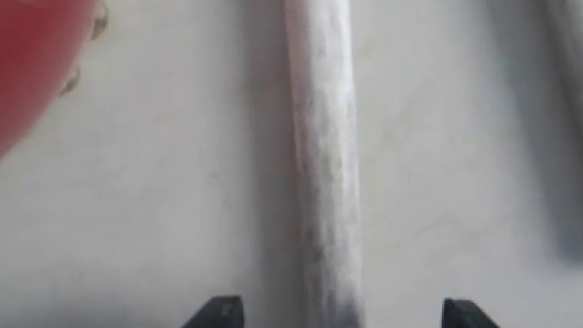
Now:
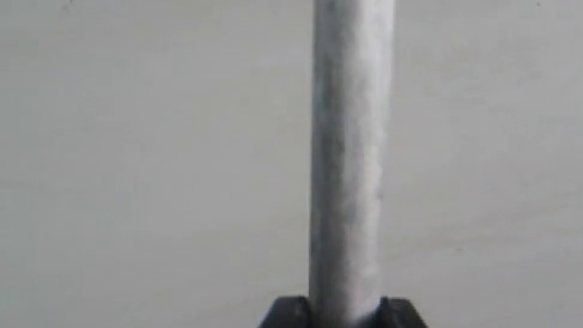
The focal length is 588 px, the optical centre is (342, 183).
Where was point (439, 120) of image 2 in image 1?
out of view
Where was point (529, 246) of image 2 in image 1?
out of view
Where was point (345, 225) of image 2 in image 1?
moved
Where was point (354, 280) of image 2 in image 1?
moved
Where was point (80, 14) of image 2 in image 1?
out of view
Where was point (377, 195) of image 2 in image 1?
moved
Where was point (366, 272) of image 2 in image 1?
moved
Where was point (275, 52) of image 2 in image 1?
out of view
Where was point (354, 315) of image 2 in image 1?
moved
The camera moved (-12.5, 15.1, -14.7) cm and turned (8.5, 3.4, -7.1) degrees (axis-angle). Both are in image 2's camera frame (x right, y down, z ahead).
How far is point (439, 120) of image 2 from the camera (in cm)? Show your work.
In image 1: out of view, so can't triangulate
Depth ≈ 28.3 cm
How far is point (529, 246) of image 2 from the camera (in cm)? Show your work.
In image 1: out of view, so can't triangulate
Depth ≈ 28.9 cm
